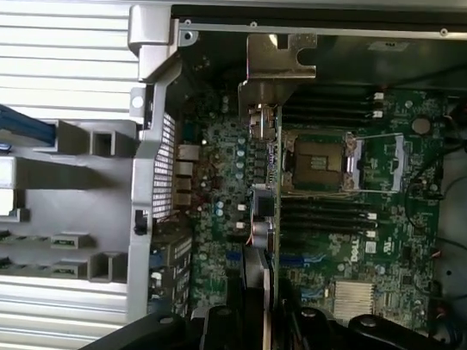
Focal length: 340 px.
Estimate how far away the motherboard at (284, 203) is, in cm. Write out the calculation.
True span ≈ 28.8 cm
Endpoints: (190, 199), (438, 210)
Span in pixels = sqrt((438 - 190)^2 + (210 - 199)^2) = 248 px
Distance from the camera = focal length * true span / span in pixels = 340 * 28.8 / 248 = 39.5 cm
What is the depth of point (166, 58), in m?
0.26
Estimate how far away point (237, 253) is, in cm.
40.7
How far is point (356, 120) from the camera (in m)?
0.39
